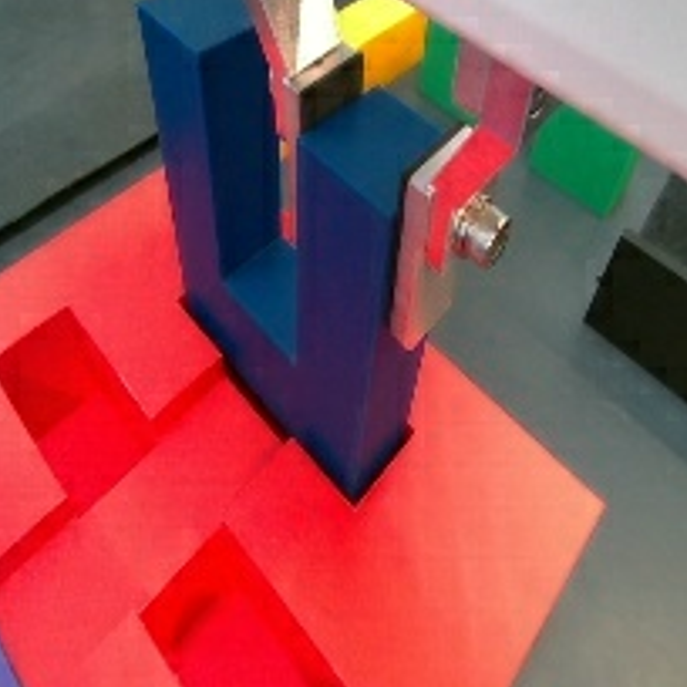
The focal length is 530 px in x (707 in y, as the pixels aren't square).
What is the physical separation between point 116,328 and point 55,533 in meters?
0.065

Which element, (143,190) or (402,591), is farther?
(143,190)

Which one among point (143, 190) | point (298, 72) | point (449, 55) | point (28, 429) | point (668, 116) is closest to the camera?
point (668, 116)

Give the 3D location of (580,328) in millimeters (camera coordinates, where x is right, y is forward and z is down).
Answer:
(135, 303, -6)

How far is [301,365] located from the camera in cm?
17.5

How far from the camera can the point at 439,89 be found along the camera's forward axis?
40.6cm

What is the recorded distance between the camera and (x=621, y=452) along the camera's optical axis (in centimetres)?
26.2

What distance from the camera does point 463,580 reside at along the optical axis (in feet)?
0.557

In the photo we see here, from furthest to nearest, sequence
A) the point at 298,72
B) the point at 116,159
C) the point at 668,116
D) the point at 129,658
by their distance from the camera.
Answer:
the point at 116,159 > the point at 129,658 > the point at 298,72 > the point at 668,116

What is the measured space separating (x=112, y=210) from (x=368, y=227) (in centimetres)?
17.4

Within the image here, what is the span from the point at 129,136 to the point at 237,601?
0.256 metres

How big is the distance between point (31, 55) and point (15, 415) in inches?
8.24

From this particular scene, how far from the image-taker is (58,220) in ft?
1.065

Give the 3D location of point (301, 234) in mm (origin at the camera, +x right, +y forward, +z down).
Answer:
(-12, 145, -22)

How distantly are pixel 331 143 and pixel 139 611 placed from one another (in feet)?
0.416

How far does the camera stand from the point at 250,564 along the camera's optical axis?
0.571 ft

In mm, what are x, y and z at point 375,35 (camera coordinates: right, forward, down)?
(23, 388, -167)

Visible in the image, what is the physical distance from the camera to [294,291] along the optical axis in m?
0.194

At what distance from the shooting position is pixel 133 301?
223 millimetres

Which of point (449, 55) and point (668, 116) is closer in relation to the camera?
point (668, 116)

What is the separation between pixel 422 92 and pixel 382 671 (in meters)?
0.348

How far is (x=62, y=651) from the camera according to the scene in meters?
0.161

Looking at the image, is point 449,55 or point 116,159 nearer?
point 116,159
